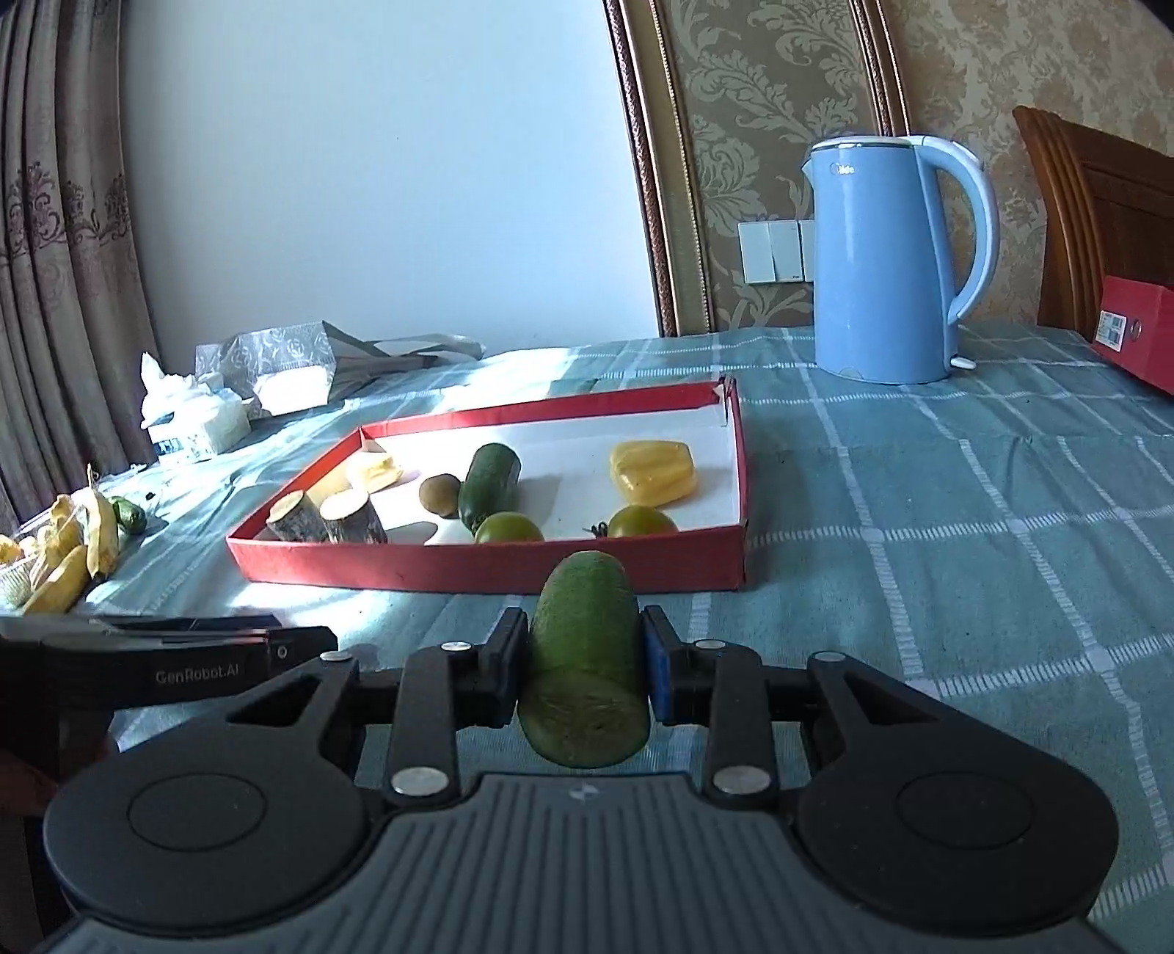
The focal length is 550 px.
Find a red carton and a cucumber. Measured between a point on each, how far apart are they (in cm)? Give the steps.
Red carton: pixel (564, 439), depth ≈ 41.6 cm
Cucumber: pixel (491, 485), depth ≈ 31.6 cm
Offset across the image ≈ 5.3 cm
Depth offset = 41.6 - 31.6 = 10.0 cm
Straight-line distance = √(offset across the image² + depth offset²) = √(5.3² + 10.0²) = 11.3 cm
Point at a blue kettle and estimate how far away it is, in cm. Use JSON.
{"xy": [890, 312], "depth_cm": 41.7}
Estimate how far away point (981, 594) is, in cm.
19.6
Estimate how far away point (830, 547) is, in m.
0.251
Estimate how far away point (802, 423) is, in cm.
39.2
